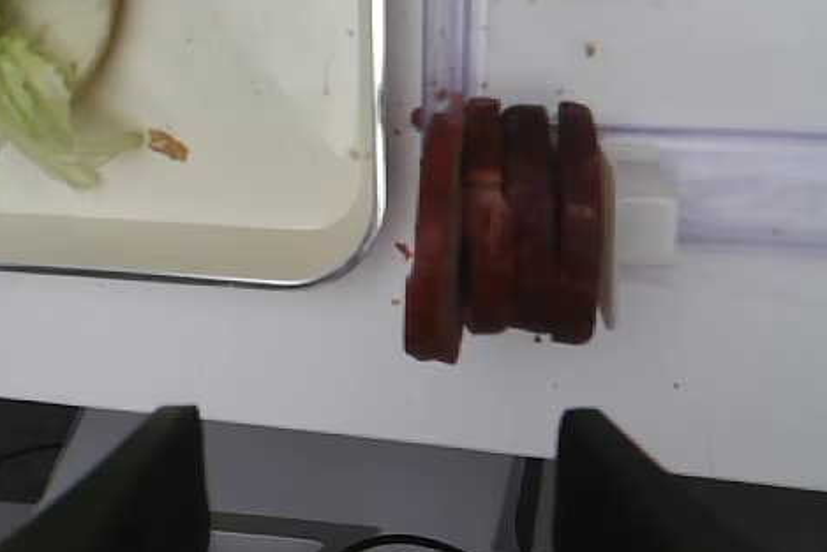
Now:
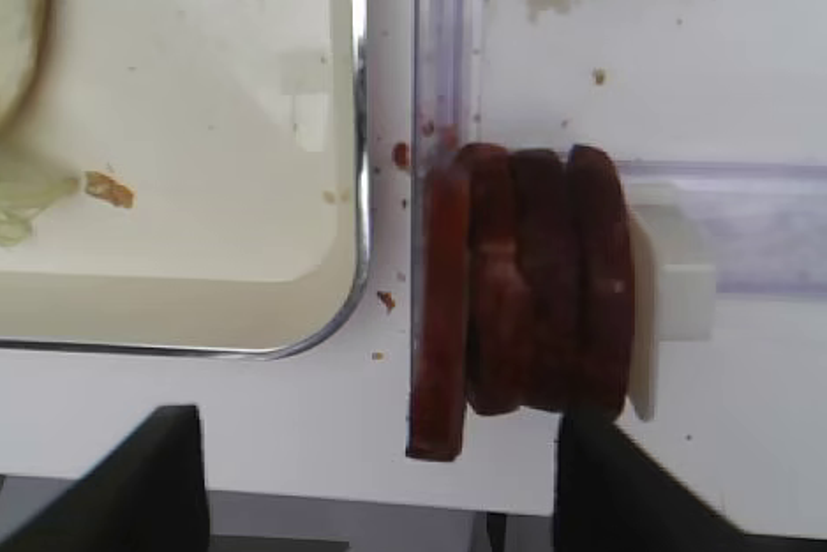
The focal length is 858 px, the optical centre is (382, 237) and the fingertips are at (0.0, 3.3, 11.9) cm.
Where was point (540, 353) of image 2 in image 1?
[522, 269]
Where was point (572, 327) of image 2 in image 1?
[549, 247]
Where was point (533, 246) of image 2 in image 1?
[517, 177]
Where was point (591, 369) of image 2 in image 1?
[566, 283]
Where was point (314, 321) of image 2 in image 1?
[338, 257]
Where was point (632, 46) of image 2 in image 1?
[619, 23]
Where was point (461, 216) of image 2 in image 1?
[454, 150]
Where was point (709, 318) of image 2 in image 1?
[673, 250]
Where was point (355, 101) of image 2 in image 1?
[376, 69]
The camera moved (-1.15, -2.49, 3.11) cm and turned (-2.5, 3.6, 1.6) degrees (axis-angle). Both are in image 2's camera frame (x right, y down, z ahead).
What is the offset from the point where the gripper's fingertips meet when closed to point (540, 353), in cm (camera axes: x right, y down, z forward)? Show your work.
Match in image 1: (522, 269)
Lens distortion: small
With the camera's turn undone = (522, 269) rotated by (2.5, -3.6, -1.6) degrees = (467, 228)
Parallax in y = 228 - 353 = -125 px
Pixels from centre = 228 - 237 = -9 px
Depth = (focal length * move down - pixels from centre * move ahead) / parallax = (858 * (-2.49) - (-9) * 3.11) / (-125) = (-2136.42 - (-27.99)) / (-125) = -2108.43 / (-125) = 16.9 cm
Right of the camera = (x - centre x) * depth / focal length = (540 - 382) * 16.9 / 858 = 3.1 cm
Down from the camera = (y - centre y) * depth / focal length = (353 - 237) * 16.9 / 858 = 2.3 cm
Offset = (right, down, depth) - fingertips = (3.1, 2.3, 16.9) - (0.0, 3.3, 11.9) = (3.1, -1.0, 5.0) cm
If I closed now, would that point be between the fingertips? no
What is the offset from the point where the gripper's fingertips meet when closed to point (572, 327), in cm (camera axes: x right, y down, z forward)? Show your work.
Match in image 1: (549, 247)
Lens distortion: small
With the camera's turn undone = (549, 247) rotated by (2.5, -3.6, -1.6) degrees = (493, 206)
Parallax in y = 206 - 327 = -121 px
Pixels from centre = 206 - 237 = -31 px
Depth = (focal length * move down - pixels from centre * move ahead) / parallax = (858 * (-2.49) - (-31) * 3.11) / (-121) = (-2136.42 - (-96.41)) / (-121) = -2040.01 / (-121) = 16.9 cm
Right of the camera = (x - centre x) * depth / focal length = (572 - 382) * 16.9 / 858 = 3.7 cm
Down from the camera = (y - centre y) * depth / focal length = (327 - 237) * 16.9 / 858 = 1.8 cm
Offset = (right, down, depth) - fingertips = (3.7, 1.8, 16.9) - (0.0, 3.3, 11.9) = (3.7, -1.5, 5.0) cm
If I closed now, would that point be between the fingertips? no
